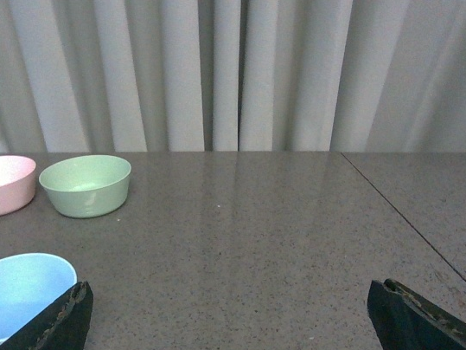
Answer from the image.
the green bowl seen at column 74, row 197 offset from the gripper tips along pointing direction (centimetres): 28.9
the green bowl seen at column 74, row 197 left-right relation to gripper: left
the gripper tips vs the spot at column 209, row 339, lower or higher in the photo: higher
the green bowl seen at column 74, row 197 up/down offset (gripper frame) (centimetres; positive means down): 12.3
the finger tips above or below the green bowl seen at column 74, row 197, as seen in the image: below
